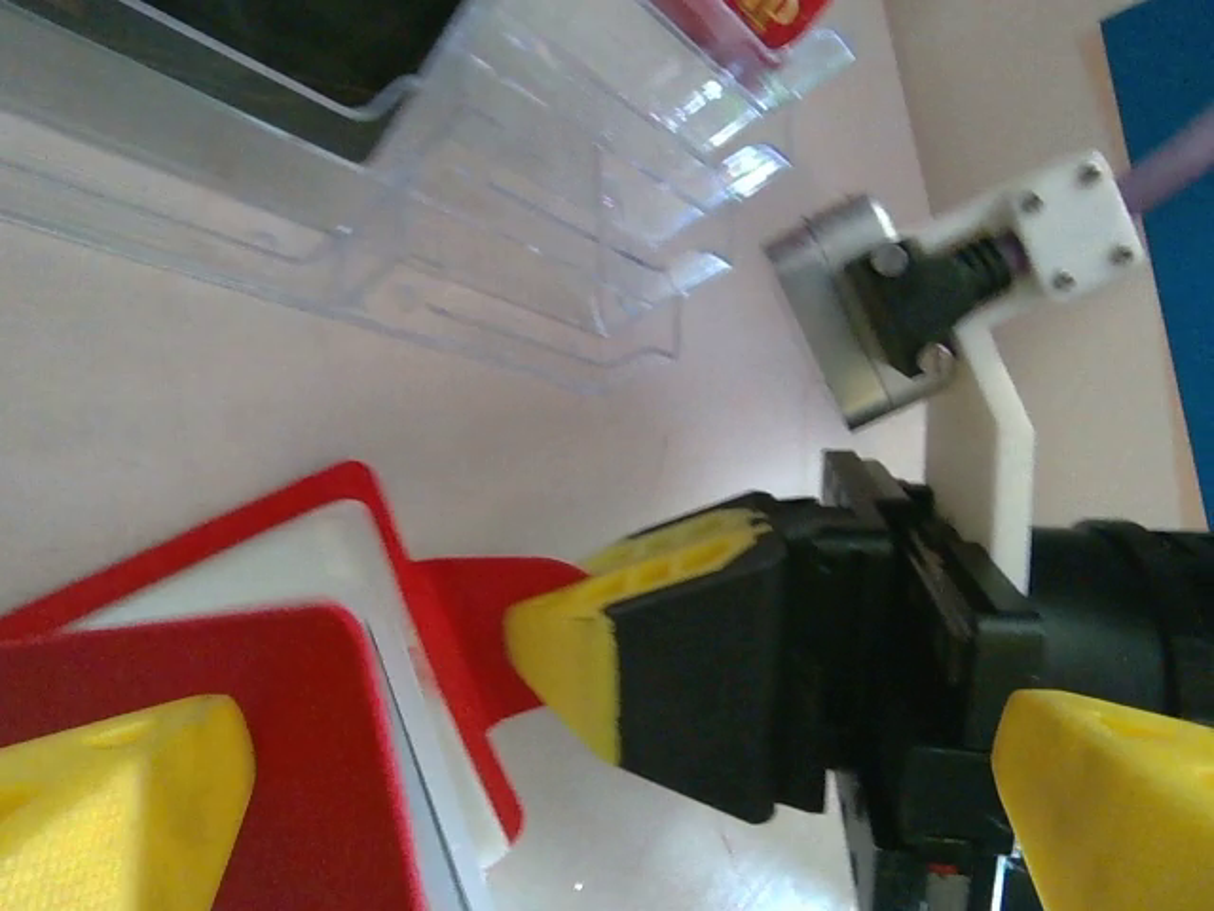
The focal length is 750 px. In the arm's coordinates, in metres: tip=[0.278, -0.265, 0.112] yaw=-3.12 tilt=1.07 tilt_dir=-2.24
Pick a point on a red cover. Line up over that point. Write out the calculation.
Red cover: pixel (323, 843)
Spot straight below the gripper: (269, 713)
Offset right in the picture ≈ -0.018 m (measured parallel to the ground, though from here the point appears right of the landing spot)
Offset up in the picture ≈ -0.015 m
Picture right, in the arm's axes = (cos(yaw), sin(yaw)) = (cos(-3.12), sin(-3.12)) = (-1.000, -0.022)
Picture up, in the arm's axes = (-sin(yaw), cos(yaw)) = (0.022, -1.000)
Move = offset right × picture right + offset up × picture up = -0.018 × (-1.000, -0.022) + (-0.015) × (0.022, -1.000) = (0.018, 0.015) m
Goal = tip + move = (0.278, -0.265) + (0.018, 0.015) = (0.296, -0.250) m
Length of the move = √(0.018² + 0.015²) = 0.023 m
Already lined up (within 0.02 m)? 0.023 ≥ 0.02, so no
